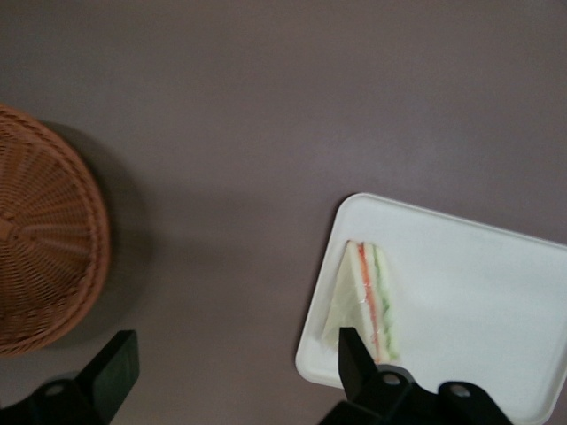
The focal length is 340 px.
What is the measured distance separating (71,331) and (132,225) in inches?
6.70

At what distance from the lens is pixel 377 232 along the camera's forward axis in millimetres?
445

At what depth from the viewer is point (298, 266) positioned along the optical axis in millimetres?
452

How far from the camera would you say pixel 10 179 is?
16.19 inches

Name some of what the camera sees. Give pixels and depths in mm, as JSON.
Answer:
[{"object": "cream tray", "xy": [479, 292], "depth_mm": 462}, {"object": "round reddish-brown basket", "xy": [43, 239], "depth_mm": 422}, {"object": "sandwich", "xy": [365, 302], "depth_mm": 458}]

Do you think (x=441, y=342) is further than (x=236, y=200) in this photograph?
Yes

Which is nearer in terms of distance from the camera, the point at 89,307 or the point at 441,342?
the point at 89,307

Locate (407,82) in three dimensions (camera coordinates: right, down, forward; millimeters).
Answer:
(149, -165, 420)

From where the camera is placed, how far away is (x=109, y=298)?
1.478 feet

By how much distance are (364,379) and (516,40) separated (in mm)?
479

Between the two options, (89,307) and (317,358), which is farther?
(317,358)

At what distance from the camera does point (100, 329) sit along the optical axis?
0.457 metres

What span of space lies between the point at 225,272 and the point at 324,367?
7.47 inches

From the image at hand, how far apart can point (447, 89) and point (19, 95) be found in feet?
1.708

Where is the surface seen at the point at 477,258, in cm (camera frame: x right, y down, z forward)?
(25.5, 5.5, 45.5)

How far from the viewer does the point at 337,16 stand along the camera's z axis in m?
0.407

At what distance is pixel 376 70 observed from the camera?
0.417m

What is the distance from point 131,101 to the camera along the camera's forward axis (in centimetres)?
41.5
